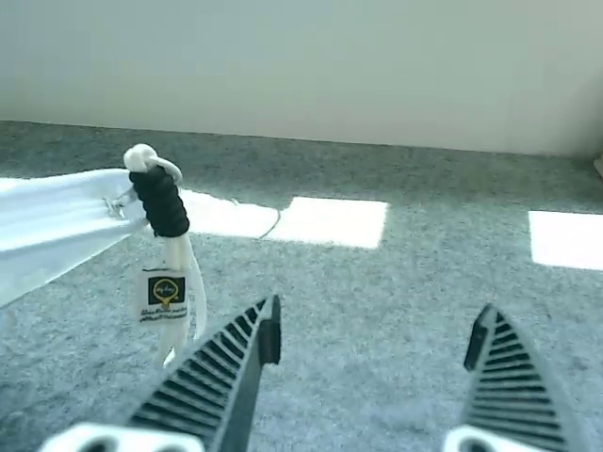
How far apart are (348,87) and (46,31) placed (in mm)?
310

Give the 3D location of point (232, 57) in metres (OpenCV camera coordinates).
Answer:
(-0.082, -0.173, 0.436)

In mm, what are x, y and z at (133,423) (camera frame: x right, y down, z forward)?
(-32, 35, 75)

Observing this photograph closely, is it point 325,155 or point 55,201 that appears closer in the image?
point 55,201

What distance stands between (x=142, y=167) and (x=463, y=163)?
377 mm

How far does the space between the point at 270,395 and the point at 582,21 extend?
0.427 meters

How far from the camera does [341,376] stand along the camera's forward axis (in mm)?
275

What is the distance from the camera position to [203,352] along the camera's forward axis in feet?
0.321

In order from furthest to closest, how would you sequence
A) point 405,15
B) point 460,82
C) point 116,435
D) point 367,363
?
point 460,82
point 405,15
point 367,363
point 116,435

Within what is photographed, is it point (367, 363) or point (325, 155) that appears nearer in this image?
point (367, 363)

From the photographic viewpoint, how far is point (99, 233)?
17.9 centimetres

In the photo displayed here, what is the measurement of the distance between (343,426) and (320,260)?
0.135 m

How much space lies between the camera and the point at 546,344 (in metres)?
0.298

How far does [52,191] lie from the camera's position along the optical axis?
175 mm

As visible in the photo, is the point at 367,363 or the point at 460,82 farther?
the point at 460,82

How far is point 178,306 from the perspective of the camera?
19.9 centimetres

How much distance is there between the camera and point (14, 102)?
1.582 feet

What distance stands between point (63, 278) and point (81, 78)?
24.8 cm

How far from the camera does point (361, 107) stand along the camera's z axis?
1.522 feet

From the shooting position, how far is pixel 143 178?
0.177 metres

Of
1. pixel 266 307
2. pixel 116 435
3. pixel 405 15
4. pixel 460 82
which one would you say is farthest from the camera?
pixel 460 82

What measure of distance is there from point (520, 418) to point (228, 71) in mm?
434

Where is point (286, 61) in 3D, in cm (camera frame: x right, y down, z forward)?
(-2.6, -16.8, 43.5)
